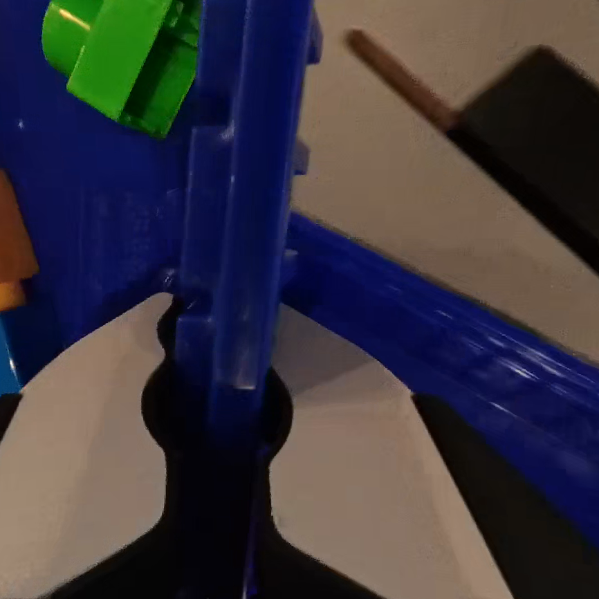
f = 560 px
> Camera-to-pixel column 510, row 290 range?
Pixel column 510, row 290 lies at roughly 452 mm from the camera.
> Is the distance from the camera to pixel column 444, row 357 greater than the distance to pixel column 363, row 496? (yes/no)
yes
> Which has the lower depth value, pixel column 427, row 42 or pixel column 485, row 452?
Of pixel column 485, row 452 and pixel column 427, row 42, the one nearer the lens is pixel column 485, row 452.
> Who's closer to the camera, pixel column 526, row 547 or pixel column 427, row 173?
Of pixel column 526, row 547 and pixel column 427, row 173, the one in front from the camera's view is pixel column 526, row 547.
